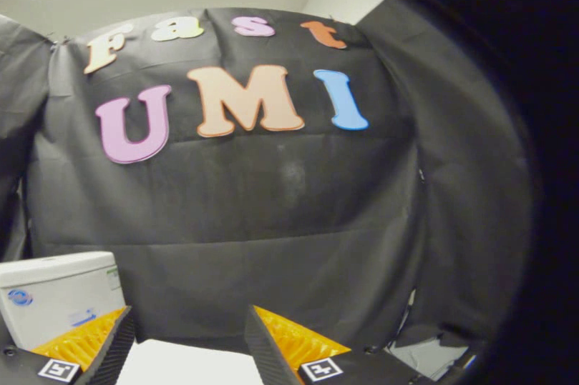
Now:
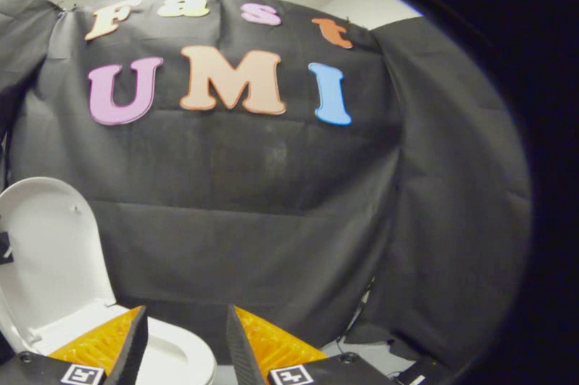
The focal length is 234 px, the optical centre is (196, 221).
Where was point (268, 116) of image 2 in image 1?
[288, 132]
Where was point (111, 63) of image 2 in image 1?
[117, 96]
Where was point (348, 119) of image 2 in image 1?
[365, 123]
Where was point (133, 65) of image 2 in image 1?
[141, 96]
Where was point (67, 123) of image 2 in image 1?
[82, 166]
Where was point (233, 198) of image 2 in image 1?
[269, 224]
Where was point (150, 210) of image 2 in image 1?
[185, 247]
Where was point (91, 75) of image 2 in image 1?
[99, 111]
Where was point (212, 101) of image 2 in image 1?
[229, 125]
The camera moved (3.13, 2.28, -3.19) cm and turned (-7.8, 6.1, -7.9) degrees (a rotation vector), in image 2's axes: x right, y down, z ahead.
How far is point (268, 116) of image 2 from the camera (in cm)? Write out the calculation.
In image 1: (288, 132)
Lens distortion: too large to triangulate
Estimated depth ≈ 63.4 cm
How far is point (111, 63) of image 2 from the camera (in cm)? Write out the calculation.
In image 1: (117, 96)
Lens distortion: too large to triangulate
Estimated depth ≈ 62.4 cm
